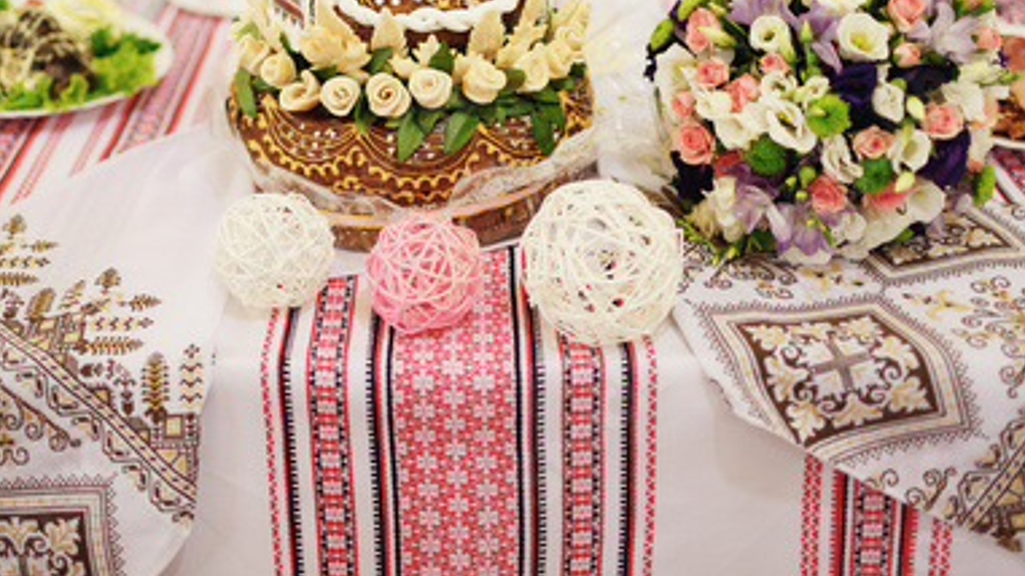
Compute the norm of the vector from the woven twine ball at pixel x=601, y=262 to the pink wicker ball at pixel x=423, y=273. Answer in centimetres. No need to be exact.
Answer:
roughly 13cm
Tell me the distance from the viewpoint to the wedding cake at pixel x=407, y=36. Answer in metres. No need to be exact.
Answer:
roughly 1.46m
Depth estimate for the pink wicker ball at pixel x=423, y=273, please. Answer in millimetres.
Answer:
roughly 1354mm
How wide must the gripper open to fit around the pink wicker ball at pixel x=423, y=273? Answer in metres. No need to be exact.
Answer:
roughly 0.09m
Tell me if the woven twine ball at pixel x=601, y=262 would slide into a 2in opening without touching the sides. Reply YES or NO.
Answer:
NO
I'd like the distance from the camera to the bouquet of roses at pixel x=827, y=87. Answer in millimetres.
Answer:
roughly 1401mm
